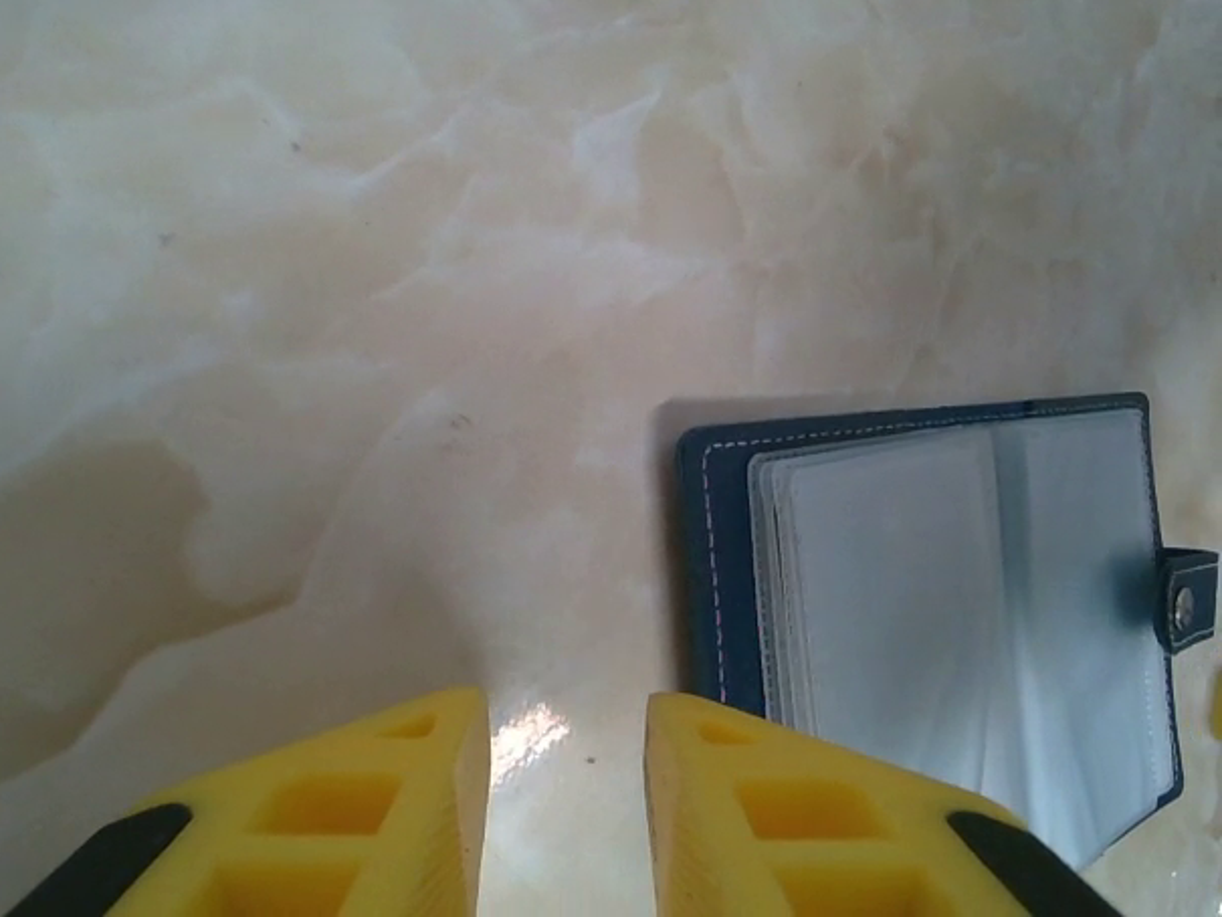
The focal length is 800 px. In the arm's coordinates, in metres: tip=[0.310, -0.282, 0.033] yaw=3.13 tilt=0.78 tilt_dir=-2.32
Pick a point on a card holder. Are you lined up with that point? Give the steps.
Card holder: pixel (932, 588)
Going straight down, the gripper lands at: (496, 699)
Gap right in the image ≈ 0.084 m
Gap up in the image ≈ 0.012 m
Image right, in the arm's axes = (cos(yaw), sin(yaw)) = (cos(3.13), sin(3.13)) = (-1.000, 0.012)
Image up, in the arm's axes = (-sin(yaw), cos(yaw)) = (-0.012, -1.000)
Move = gap right * image right + gap up * image up = 0.084 * (-1.000, 0.012) + 0.012 * (-0.012, -1.000) = (-0.084, -0.011) m
Target = tip + move = (0.310, -0.282) + (-0.084, -0.011) = (0.226, -0.293) m
Length of the move = sqrt((-0.084)^2 + (-0.011)^2) = 0.085 m
Lined up (within 0.02 m)? 0.085 >= 0.02, so no
